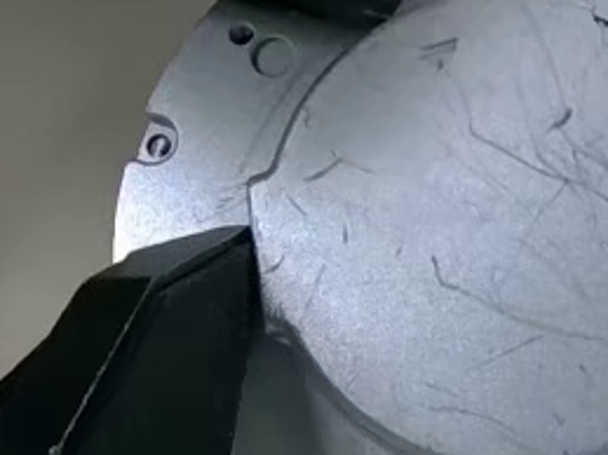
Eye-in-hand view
In camera coordinates, the surface at (139,341) has a depth of 7.4 cm.
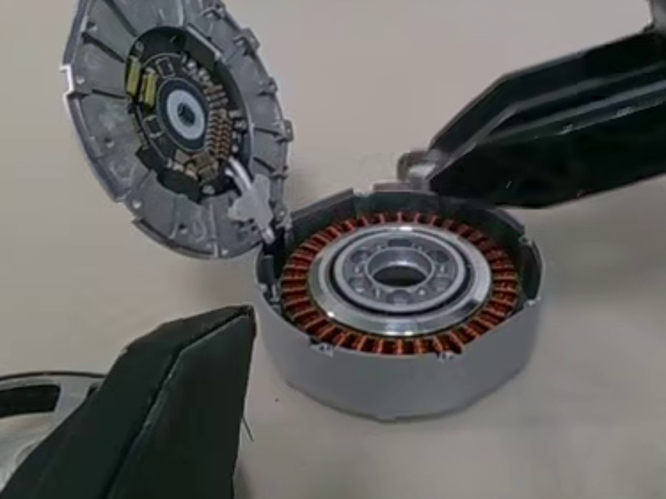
In camera coordinates, the surface at (483,281) has a depth of 19.7 cm.
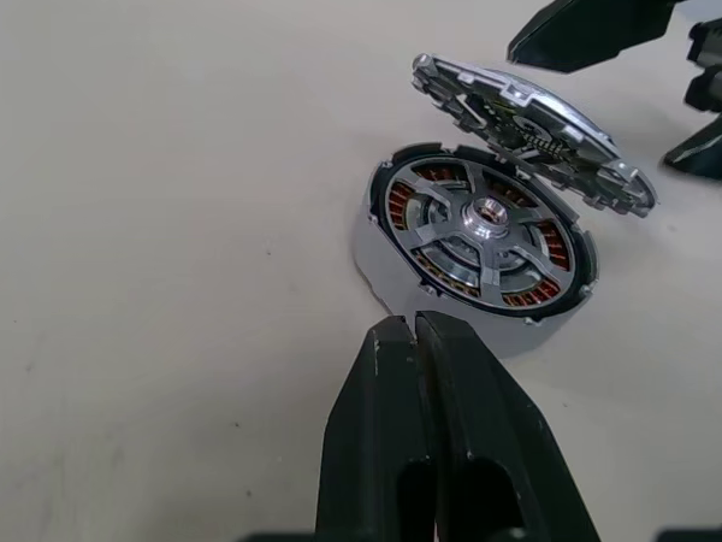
In camera coordinates, the surface at (507,255) has a depth of 17.3 cm.
